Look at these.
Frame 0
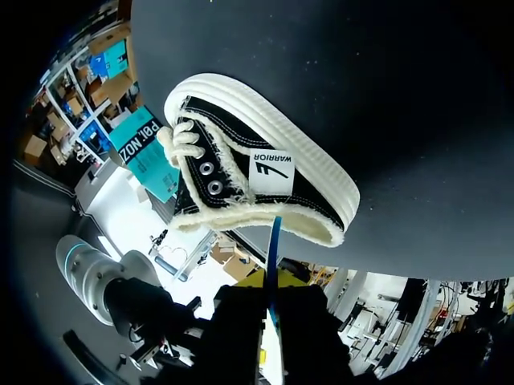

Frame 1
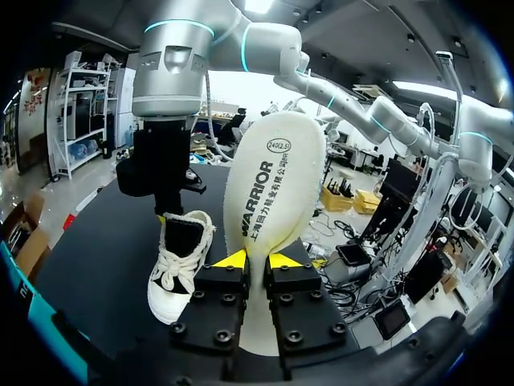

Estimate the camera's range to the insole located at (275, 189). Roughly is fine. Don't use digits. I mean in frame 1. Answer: Eleven centimetres
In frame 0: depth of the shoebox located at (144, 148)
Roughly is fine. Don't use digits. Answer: Thirty-four centimetres
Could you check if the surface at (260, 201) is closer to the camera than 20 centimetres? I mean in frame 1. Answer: Yes
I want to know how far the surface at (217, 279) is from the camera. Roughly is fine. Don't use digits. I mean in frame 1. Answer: Seven centimetres
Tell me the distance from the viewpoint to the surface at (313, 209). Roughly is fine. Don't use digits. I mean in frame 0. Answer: Thirteen centimetres
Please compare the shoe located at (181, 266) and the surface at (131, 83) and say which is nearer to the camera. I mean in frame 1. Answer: The shoe located at (181, 266)
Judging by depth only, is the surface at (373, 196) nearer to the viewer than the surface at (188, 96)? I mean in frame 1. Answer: No
